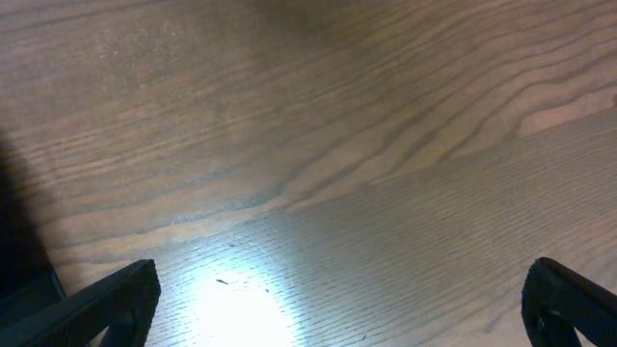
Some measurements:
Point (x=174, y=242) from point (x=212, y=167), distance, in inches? 2.8 in
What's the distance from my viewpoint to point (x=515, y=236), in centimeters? 29.9 cm
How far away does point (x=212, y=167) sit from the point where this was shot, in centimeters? 26.0 cm
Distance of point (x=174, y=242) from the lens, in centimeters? 26.4 cm
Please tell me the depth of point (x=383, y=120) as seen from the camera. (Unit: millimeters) 272 mm
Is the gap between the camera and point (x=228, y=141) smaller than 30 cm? yes
